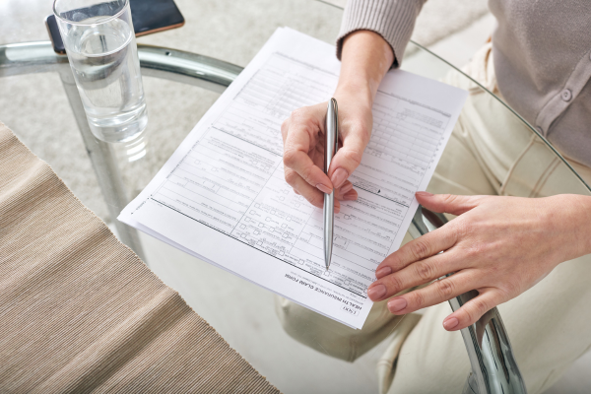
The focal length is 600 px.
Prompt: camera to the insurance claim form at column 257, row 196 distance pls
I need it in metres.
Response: 0.499 metres

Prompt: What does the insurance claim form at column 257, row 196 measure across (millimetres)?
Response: 240 millimetres

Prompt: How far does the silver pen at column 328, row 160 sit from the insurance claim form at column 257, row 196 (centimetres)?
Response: 6.6 centimetres

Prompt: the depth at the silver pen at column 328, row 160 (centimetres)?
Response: 49.0 centimetres

